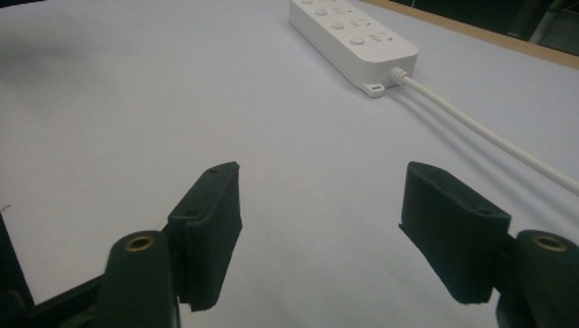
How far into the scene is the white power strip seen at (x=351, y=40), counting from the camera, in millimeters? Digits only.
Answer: 301
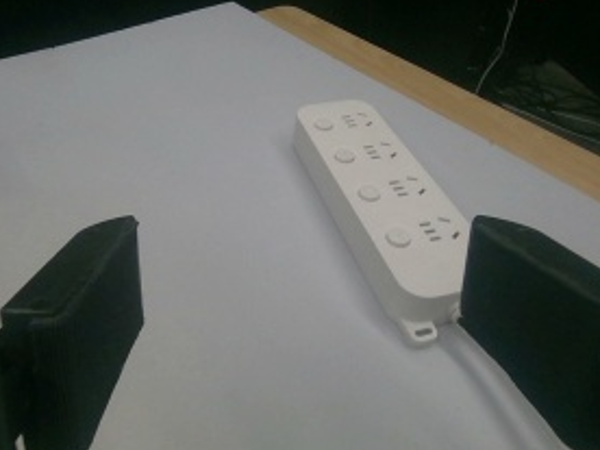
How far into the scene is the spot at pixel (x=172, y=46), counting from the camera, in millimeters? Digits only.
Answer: 519
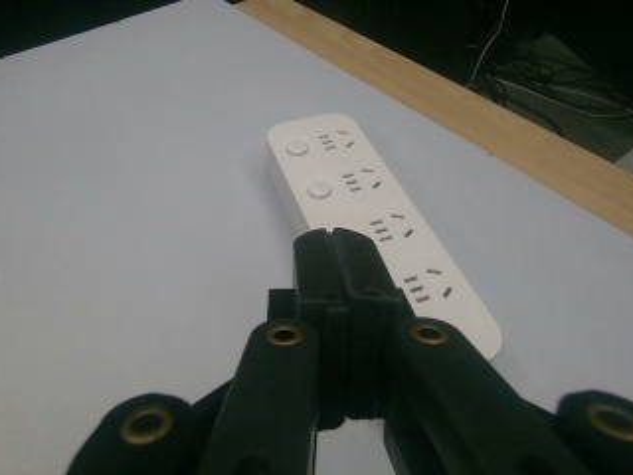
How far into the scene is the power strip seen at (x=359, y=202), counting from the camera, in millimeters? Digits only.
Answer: 266
